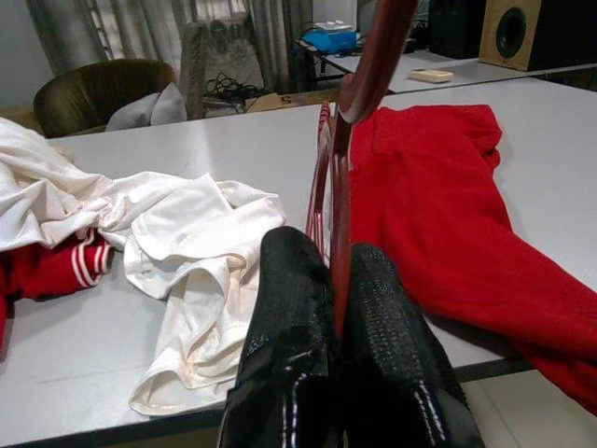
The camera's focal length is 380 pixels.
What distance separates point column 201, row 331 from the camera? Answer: roughly 256 mm
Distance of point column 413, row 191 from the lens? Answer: roughly 340 mm
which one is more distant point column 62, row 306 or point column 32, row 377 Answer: point column 62, row 306
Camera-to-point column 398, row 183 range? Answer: roughly 352 mm
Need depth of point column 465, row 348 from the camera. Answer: roughly 239 mm
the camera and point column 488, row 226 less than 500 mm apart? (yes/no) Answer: yes
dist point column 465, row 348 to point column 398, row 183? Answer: roughly 162 mm
